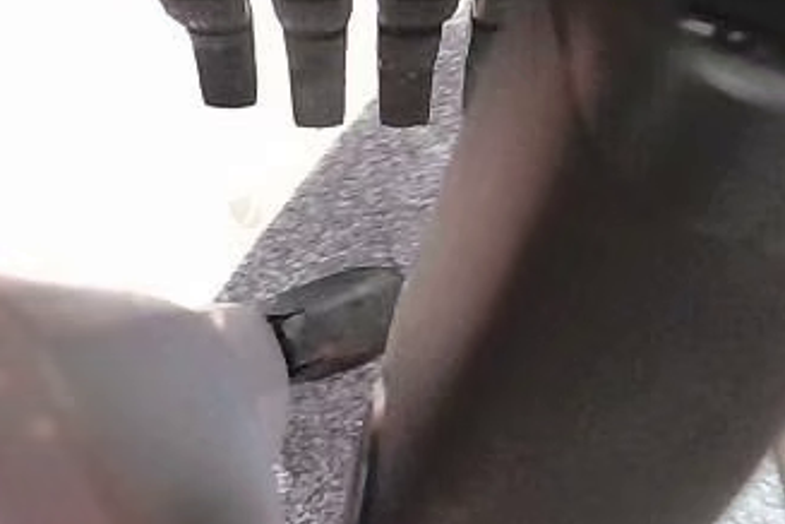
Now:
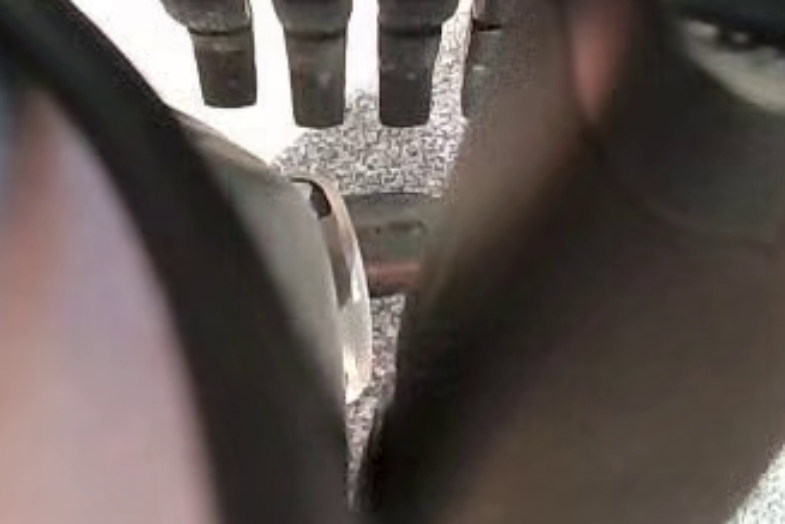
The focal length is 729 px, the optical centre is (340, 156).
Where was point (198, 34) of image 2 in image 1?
on the gripper
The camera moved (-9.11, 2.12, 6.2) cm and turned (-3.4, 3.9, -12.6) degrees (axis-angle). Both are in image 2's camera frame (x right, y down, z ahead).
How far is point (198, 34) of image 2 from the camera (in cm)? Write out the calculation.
Same point in image 1: it moves with the camera, so can't triangulate
Depth by eye ≈ 14.0 cm
